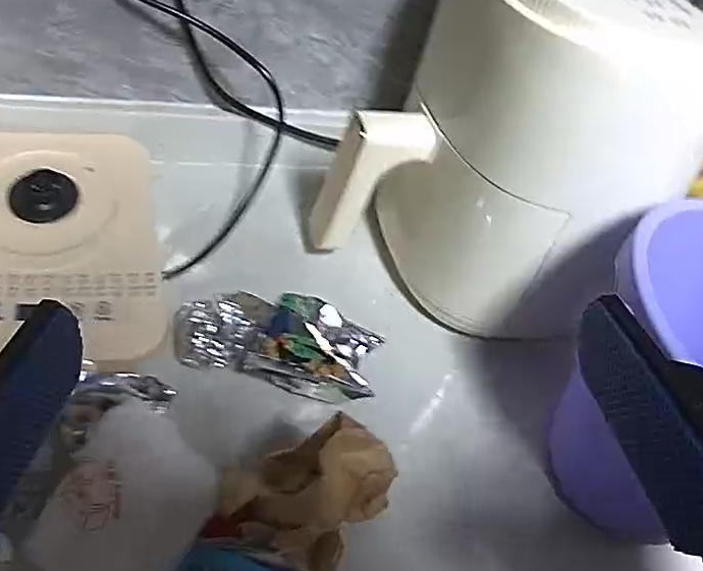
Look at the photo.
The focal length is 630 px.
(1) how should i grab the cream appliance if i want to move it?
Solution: hold it by its handle
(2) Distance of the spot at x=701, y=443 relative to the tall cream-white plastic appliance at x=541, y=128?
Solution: 0.296m
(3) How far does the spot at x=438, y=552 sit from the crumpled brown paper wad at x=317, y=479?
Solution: 0.121m
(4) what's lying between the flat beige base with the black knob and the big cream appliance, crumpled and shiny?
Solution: a silvery foil wrapper
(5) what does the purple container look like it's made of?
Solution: plastic
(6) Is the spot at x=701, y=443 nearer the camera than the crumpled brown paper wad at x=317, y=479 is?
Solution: yes
